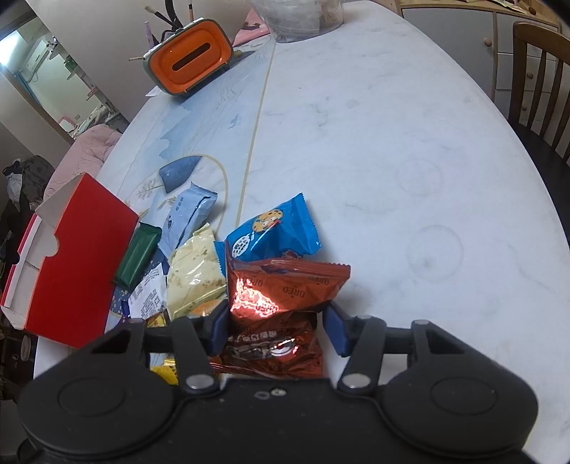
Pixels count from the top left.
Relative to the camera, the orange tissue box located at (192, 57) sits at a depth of 45.6 cm.
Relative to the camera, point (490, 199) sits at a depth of 16.5 cm.
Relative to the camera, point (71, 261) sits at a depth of 23.6 cm.
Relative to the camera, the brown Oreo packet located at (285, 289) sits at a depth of 12.9 cm.
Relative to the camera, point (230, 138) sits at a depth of 34.1 cm.
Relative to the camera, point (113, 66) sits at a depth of 83.0 cm.
